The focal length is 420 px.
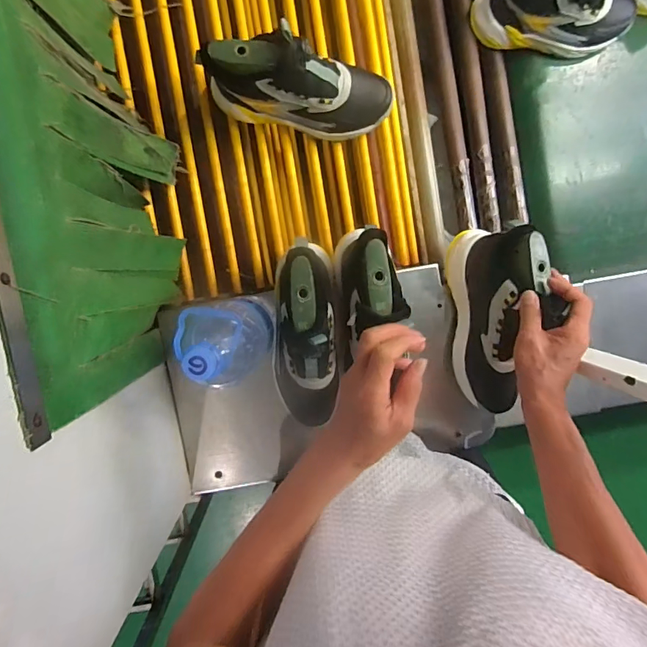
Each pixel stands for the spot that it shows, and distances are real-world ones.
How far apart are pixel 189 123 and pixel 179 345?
0.402 metres

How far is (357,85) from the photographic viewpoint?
1.881 feet

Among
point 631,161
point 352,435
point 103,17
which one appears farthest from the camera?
point 631,161

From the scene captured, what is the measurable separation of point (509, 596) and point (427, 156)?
1.950ft

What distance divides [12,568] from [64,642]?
0.091 meters

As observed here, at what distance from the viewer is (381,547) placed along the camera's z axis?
0.394 metres

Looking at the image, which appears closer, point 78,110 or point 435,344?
point 78,110

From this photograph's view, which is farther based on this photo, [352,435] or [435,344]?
[435,344]

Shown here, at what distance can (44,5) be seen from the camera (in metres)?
0.453

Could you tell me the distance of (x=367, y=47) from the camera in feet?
2.086

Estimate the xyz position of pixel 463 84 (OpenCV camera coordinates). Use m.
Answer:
(0.239, -0.409, 0.706)

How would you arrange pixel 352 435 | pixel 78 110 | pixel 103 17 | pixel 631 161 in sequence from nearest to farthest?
pixel 352 435, pixel 78 110, pixel 103 17, pixel 631 161

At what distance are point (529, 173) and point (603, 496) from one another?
0.575 m

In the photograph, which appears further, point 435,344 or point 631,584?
point 435,344

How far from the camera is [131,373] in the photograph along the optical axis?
0.533 m

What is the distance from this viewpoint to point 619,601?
0.322 m

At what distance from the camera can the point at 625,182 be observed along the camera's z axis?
2.472 feet

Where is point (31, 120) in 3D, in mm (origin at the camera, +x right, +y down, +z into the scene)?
(-275, -191, 376)

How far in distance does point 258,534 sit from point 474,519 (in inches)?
8.48

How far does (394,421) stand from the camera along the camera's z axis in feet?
1.308

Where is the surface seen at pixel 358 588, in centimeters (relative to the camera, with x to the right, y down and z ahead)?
(2.6, 20.3, 33.6)

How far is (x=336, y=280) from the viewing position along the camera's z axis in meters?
0.621

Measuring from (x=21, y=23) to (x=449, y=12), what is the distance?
628 mm
